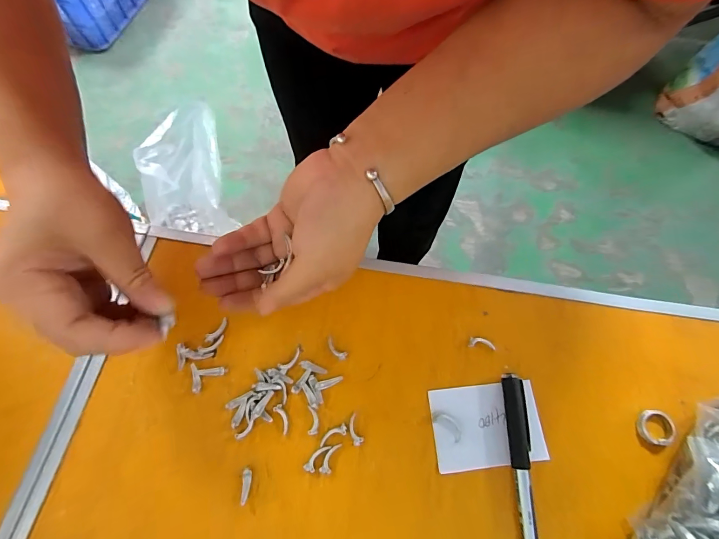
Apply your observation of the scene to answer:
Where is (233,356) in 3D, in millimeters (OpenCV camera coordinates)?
(-94, 65, 275)

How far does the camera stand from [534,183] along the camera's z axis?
1.12 metres

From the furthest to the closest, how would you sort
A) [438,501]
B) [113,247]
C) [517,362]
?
[517,362]
[438,501]
[113,247]

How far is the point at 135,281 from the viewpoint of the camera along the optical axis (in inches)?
8.23

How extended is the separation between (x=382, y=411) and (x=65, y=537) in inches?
8.43

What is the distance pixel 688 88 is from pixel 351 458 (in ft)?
5.30

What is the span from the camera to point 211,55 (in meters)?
1.26

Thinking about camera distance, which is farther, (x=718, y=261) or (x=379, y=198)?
(x=718, y=261)

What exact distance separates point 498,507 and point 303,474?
0.415 ft

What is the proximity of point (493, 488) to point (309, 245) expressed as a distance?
0.20 metres

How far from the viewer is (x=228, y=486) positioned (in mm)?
242

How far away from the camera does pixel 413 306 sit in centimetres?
27.6

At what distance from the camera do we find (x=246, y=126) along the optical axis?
1192mm

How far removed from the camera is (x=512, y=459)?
23.9 cm

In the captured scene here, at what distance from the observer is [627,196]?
116.0 cm

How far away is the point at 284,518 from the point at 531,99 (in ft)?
0.95

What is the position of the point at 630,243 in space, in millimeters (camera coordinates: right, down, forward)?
(793, -76, 1073)

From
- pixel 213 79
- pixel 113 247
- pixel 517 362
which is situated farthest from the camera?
pixel 213 79

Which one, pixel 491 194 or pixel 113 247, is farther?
pixel 491 194

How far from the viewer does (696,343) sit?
0.26m

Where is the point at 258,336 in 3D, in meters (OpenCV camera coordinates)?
(-0.076, 0.051, 0.279)

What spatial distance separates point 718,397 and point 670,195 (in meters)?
1.21

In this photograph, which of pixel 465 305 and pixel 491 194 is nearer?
pixel 465 305
